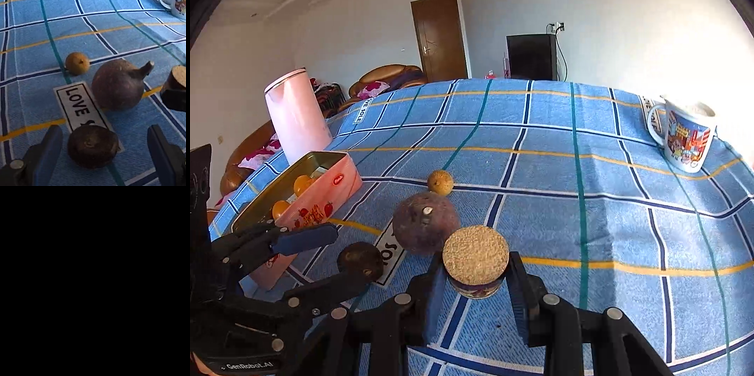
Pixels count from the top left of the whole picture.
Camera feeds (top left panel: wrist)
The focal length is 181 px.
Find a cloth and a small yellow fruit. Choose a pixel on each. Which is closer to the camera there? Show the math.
Cloth: at (169, 46), depth: about 27.4 cm
Small yellow fruit: at (77, 63), depth: about 20.3 cm
Depths: 20.3 < 27.4
Answer: small yellow fruit
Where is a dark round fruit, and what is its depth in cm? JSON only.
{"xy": [93, 149], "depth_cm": 11.8}
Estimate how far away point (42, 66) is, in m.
0.221
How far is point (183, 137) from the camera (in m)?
0.153
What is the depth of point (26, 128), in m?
0.149
